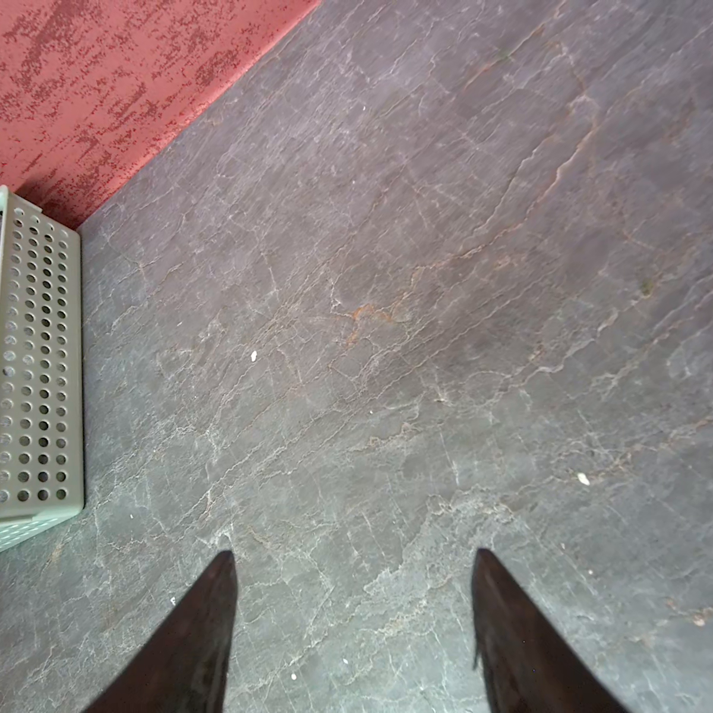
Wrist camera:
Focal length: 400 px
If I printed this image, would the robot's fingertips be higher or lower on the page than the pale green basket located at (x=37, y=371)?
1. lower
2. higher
1. lower
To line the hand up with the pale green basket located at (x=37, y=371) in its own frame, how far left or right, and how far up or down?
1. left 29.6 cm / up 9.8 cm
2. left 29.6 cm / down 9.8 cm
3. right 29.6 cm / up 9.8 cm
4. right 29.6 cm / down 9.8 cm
2. left 29.6 cm / down 9.8 cm
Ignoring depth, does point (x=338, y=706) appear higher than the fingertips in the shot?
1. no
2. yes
1. no
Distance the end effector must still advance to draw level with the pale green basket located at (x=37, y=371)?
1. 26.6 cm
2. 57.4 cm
1. 26.6 cm
